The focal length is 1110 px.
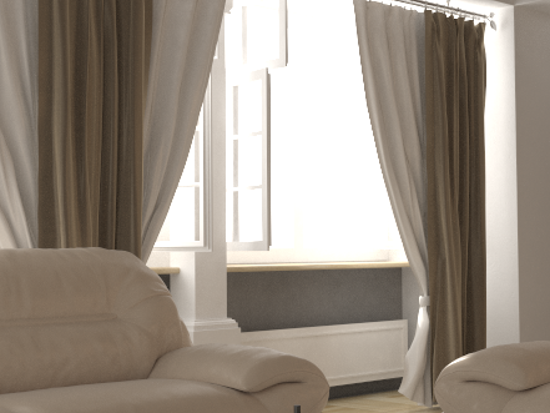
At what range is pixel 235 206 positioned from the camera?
228 inches

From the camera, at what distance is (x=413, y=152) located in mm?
6031

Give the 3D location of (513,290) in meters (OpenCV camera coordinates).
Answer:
(1.39, 0.49, 6.38)

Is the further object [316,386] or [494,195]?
[494,195]

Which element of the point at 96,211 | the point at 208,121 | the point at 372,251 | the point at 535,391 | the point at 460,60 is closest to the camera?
the point at 535,391

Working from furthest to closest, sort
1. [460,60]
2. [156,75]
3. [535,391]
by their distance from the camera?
[460,60] > [156,75] > [535,391]

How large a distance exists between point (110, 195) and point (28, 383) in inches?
51.8

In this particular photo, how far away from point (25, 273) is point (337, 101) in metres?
3.53

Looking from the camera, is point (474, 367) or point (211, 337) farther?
point (211, 337)

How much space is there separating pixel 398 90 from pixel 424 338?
4.47 feet

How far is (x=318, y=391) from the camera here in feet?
11.6

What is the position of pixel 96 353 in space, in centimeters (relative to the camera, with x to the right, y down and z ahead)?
(-57, 47, 361)

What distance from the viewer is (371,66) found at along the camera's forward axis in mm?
5795

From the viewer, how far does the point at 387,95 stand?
5.89m

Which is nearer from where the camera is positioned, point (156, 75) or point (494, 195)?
point (156, 75)

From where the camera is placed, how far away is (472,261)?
6236 mm

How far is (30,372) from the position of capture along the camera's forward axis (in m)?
3.45

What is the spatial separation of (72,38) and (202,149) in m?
0.97

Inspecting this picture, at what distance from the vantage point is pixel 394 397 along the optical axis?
6555 millimetres

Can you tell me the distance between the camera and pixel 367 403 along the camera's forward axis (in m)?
6.31

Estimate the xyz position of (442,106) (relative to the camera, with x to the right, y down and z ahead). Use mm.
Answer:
(918, -548, 6027)

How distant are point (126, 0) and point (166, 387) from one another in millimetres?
1999

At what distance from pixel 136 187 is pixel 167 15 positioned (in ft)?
2.77
